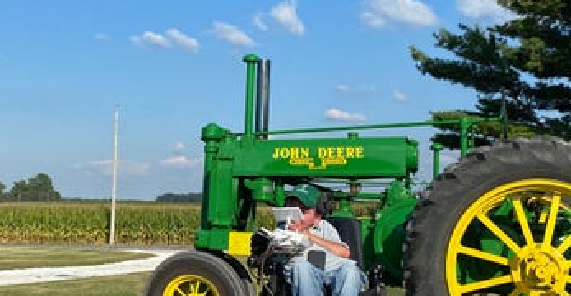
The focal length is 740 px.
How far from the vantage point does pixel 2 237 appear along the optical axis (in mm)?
34235

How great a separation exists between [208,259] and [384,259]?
1445mm

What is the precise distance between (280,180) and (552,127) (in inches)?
572

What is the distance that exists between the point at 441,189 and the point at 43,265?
14.8m

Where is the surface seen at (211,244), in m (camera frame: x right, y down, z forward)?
(-0.66, 0.86, 6.53)

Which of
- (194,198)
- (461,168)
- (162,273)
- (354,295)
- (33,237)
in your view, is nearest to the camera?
(354,295)

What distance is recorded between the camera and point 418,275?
188 inches

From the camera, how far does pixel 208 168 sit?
6.65 metres

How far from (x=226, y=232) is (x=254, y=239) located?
84.0 inches

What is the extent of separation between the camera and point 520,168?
4.83 metres

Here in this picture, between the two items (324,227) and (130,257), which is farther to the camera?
(130,257)

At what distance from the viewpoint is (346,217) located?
18.5 feet

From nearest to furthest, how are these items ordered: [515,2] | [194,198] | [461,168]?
[461,168]
[515,2]
[194,198]

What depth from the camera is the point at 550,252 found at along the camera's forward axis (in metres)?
4.78

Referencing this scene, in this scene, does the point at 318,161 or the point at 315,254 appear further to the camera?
the point at 318,161

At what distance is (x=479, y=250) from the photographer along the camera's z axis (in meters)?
5.10

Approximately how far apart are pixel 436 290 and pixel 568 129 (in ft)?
52.9

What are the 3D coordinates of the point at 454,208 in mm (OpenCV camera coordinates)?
(1098, 393, 4834)

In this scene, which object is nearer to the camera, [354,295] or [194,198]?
[354,295]

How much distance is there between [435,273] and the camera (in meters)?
4.78

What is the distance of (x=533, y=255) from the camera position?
478cm

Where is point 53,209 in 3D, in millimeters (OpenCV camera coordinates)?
(-11181, 2977, 34990)

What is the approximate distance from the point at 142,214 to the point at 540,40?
21.4 m
